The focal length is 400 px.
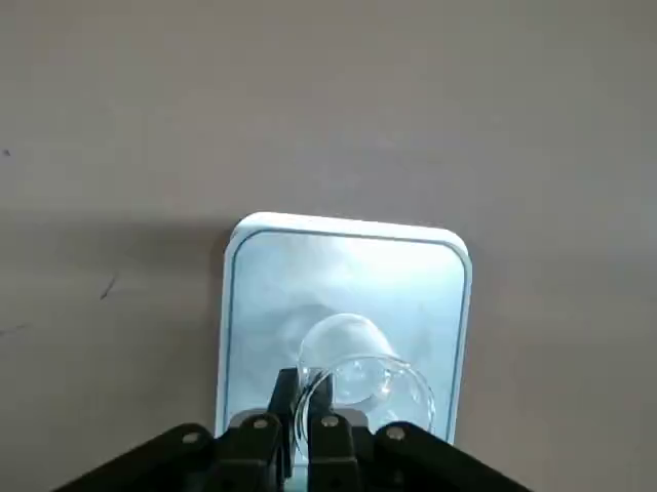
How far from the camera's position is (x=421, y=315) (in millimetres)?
230

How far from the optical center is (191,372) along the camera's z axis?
0.255 meters

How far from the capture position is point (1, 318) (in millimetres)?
241

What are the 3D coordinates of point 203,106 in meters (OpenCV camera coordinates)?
(-0.077, -0.086, 0.241)

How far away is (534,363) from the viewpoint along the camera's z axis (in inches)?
10.80

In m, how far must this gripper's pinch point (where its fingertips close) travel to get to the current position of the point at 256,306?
0.077

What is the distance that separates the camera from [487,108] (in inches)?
10.08

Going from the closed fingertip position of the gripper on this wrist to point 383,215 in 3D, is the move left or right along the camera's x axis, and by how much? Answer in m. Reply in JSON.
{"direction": "right", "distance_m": 0.043}

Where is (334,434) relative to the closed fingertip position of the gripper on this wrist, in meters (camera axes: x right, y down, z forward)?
(0.010, -0.006, -0.053)

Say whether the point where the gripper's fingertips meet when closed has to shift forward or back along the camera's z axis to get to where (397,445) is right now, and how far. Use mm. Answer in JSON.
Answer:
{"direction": "back", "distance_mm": 57}

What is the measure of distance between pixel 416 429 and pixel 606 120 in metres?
0.265

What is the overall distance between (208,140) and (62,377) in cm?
17.5

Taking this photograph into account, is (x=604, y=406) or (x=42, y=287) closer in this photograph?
(x=42, y=287)

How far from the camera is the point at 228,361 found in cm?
22.3

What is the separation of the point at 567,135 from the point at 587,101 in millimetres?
26

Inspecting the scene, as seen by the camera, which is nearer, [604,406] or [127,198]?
[127,198]

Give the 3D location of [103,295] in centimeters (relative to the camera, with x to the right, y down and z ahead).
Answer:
(-14.1, 3.0, 24.6)

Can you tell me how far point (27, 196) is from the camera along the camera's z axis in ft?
0.777

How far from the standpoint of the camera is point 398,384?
0.685 ft

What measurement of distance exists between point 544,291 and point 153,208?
26.3cm

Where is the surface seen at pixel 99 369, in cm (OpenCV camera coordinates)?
(-14.6, 7.7, 25.0)

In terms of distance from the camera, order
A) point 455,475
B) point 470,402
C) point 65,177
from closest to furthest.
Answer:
point 455,475 → point 65,177 → point 470,402

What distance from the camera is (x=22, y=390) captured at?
0.246 m

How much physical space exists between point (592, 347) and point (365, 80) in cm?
24.1

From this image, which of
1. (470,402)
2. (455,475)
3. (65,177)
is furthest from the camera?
(470,402)

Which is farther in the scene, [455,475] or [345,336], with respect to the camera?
[345,336]

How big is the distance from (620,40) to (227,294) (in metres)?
0.299
